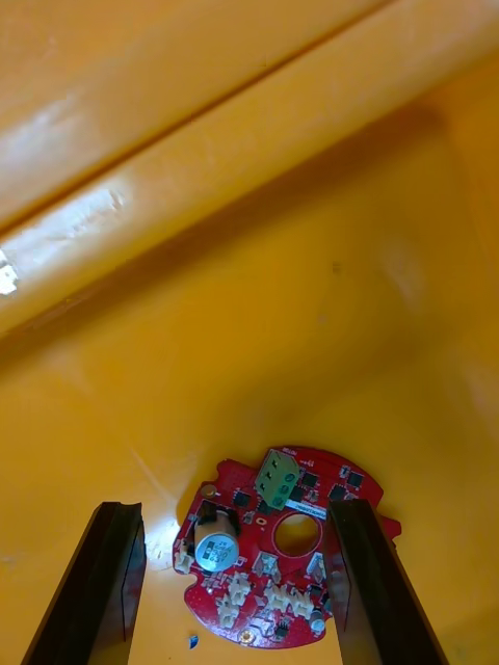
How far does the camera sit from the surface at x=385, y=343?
about 6.1 inches
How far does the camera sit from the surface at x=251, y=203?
about 5.4 inches
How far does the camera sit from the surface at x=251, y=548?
about 6.5 inches
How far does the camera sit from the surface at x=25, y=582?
about 6.9 inches
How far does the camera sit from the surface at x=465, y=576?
about 7.5 inches
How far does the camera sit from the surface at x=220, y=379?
about 6.1 inches
